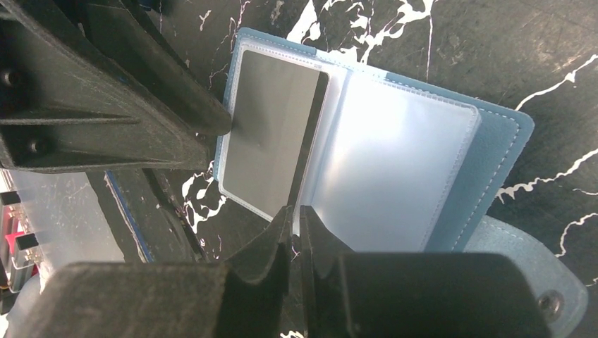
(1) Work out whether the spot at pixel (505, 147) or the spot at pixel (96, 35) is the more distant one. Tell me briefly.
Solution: My answer is the spot at pixel (96, 35).
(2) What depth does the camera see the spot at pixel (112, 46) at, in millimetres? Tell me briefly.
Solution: The camera is 151 mm from the spot at pixel (112, 46).
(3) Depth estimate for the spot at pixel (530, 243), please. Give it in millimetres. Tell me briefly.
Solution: Looks like 115 mm.
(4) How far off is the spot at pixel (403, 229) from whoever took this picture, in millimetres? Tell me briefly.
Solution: Roughly 131 mm.
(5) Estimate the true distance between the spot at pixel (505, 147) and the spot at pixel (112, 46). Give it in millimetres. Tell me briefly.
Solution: That's roughly 180 mm.
